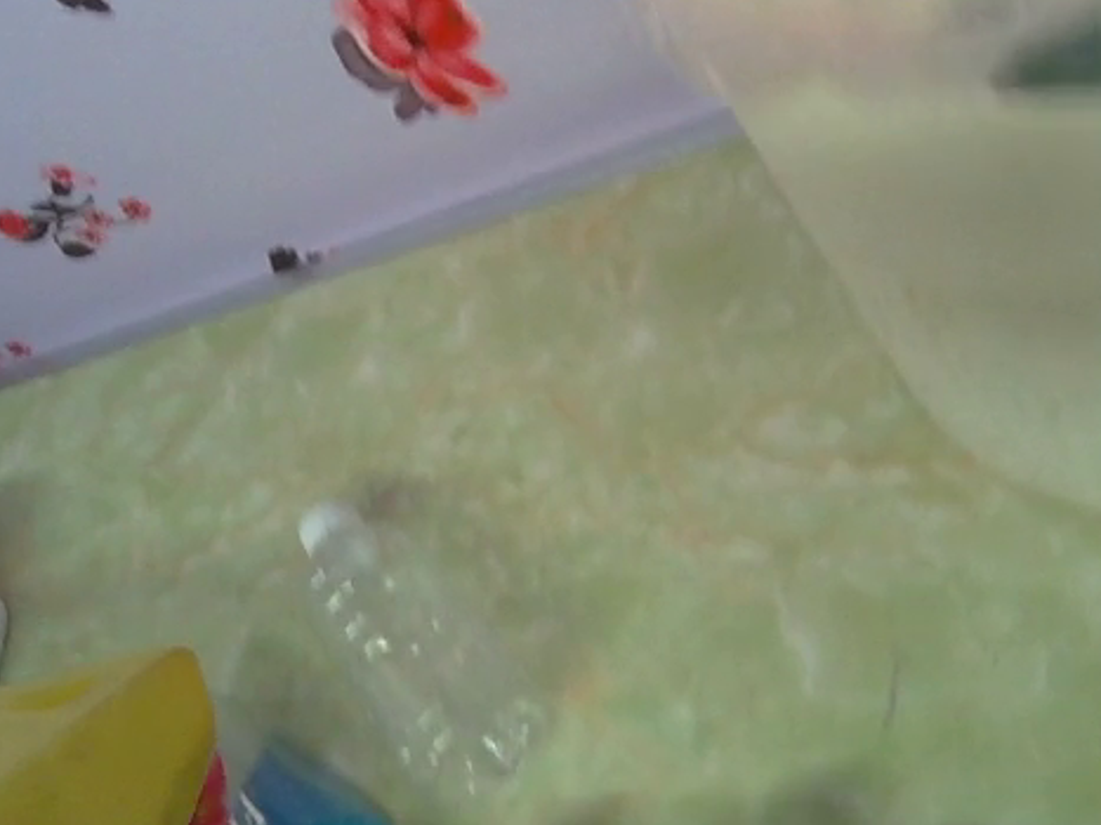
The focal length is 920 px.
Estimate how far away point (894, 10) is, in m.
0.135
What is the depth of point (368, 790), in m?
0.412
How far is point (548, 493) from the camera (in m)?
0.453
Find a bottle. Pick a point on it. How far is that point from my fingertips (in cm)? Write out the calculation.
Where the fingertips would meet: at (665, 684), depth: about 9.3 cm
Bottle: at (449, 698), depth: about 41.8 cm
Ahead = object depth - fingertip depth = 41.8 - 9.3 = 32.5 cm
Right of the fingertips: about -9.3 cm
Down from the fingertips: about 13.5 cm
Straight-line distance = sqrt(ahead^2 + right^2 + down^2) = sqrt(32.5^2 + (-9.3)^2 + 13.5^2) = 36.4 cm
